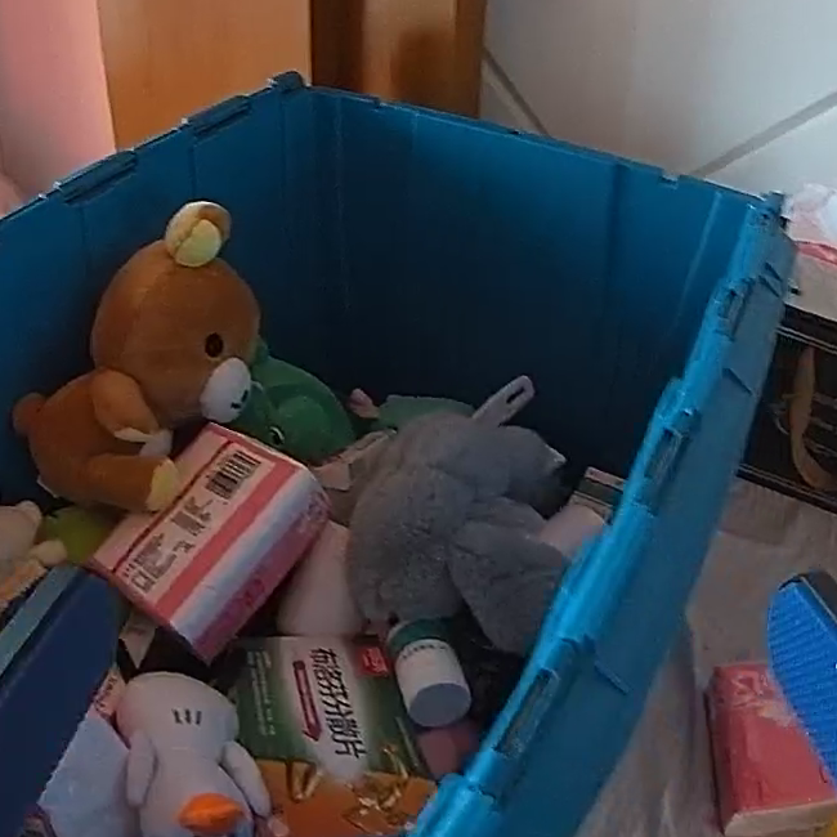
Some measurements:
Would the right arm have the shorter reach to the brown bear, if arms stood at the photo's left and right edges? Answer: no
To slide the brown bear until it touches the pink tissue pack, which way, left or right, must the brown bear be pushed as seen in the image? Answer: right
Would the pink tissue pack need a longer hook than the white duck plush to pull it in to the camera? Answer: yes
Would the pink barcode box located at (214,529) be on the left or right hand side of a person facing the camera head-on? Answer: right
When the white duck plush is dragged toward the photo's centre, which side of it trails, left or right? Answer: left
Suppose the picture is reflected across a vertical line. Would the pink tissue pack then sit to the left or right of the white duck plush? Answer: left
